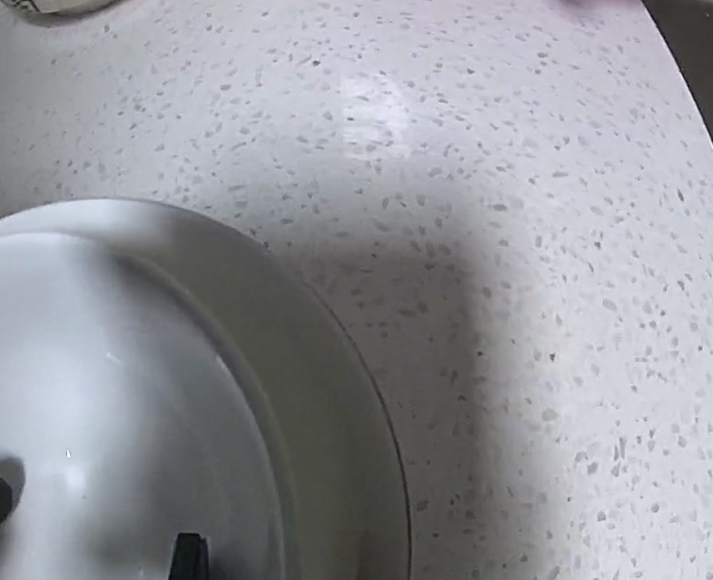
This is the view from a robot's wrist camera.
1. Measure the straight-line distance from the point at (492,541) to the point at (21,48). In cm, please. Just the number.
29
2. Kindly provide the distance between the point at (36,574) and the point at (436,314). In cm, please. Just the number.
13
3. Need the closer of the point at (525,90) and the point at (322,262) to the camera.
point at (322,262)
4. Is the point at (492,541) set back farther from the camera than the point at (36,574)?
Yes
5. What's the depth of the point at (21,48) in this frame, in cm? Just the number.
22
6. How far back from the lens is the point at (436,314), in cm? Just the number.
16
7. Using depth, how far is the point at (322,262) from the point at (525,90), in cm? Just the number.
11
8. Along the viewing direction, how far away is the point at (440,545), in cm? Just the number.
14
